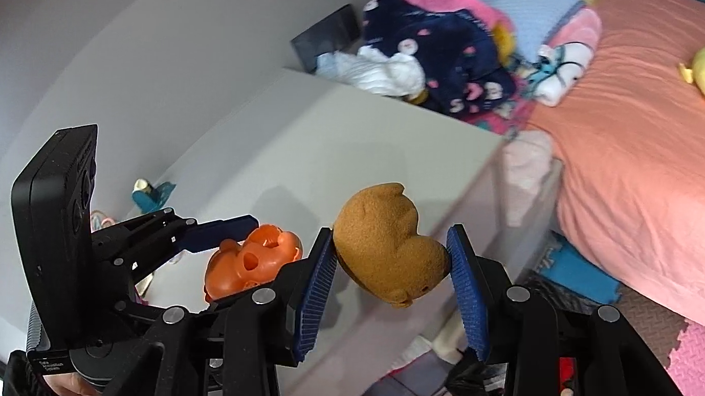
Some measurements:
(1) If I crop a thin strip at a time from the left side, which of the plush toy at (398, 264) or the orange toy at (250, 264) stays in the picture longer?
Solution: The plush toy
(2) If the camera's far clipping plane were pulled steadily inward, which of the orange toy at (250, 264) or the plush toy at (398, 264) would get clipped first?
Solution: The orange toy
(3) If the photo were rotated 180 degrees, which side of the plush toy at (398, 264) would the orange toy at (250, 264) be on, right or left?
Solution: Right
